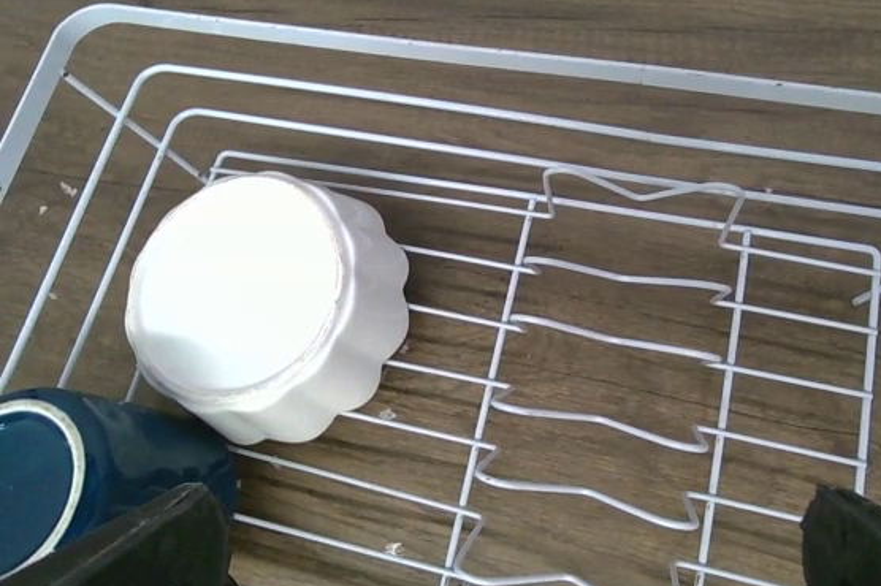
Direction check: does moving the white bowl at (x=270, y=309) to the dark blue mug mean going left or right in the image?
(A) left (B) right
-> A
To get the white bowl at (x=270, y=309) onto the dark blue mug, is the required image direction down or up?
(A) up (B) down
-> B
Check this for me: is the white bowl at (x=270, y=309) narrower than 180 millimeters?
(A) No (B) Yes
-> B
